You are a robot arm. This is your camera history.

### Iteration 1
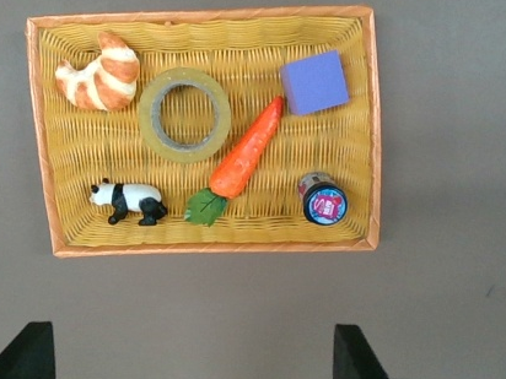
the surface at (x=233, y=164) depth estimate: 58.1 cm

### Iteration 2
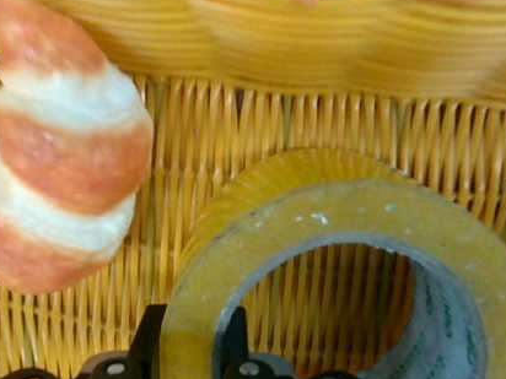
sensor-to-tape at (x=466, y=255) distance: 12.8 cm
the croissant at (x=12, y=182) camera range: 12.6 cm
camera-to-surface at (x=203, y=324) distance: 13.1 cm
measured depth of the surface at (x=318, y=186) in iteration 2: 12.4 cm
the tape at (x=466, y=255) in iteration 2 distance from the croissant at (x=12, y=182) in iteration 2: 12.3 cm
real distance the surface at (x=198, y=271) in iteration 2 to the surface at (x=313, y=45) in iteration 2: 7.2 cm
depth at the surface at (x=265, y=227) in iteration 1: 60.9 cm
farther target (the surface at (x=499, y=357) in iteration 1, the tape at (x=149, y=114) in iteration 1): the surface at (x=499, y=357) in iteration 1
